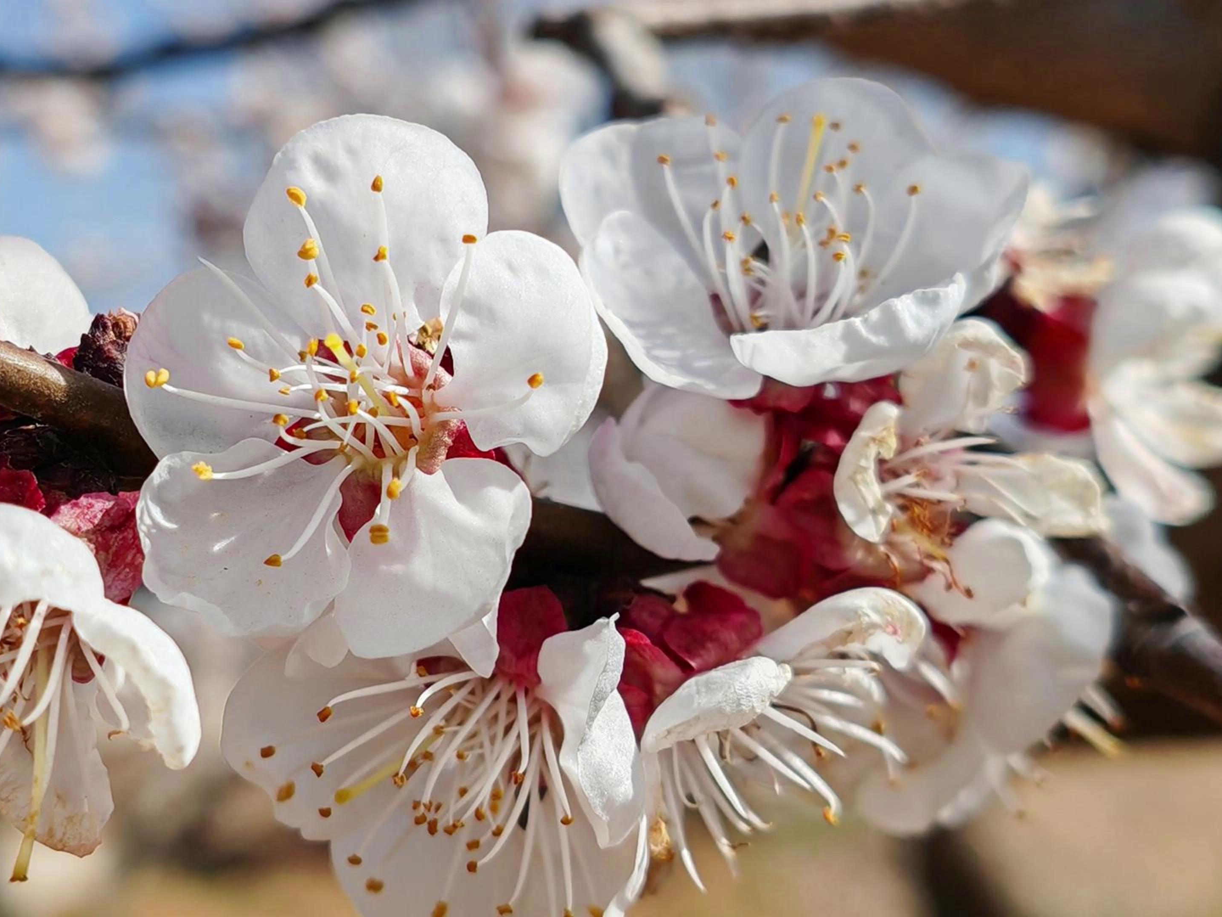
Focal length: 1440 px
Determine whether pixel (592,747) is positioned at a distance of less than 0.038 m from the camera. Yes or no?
No.
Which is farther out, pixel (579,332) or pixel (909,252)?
That's pixel (909,252).
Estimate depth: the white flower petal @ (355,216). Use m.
0.084 m.
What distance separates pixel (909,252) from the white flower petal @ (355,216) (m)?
0.042 m or so.
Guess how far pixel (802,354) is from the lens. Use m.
It's roughly 0.086 m from the lens.
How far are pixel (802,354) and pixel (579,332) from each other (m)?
Roughly 0.015 m in a straight line.
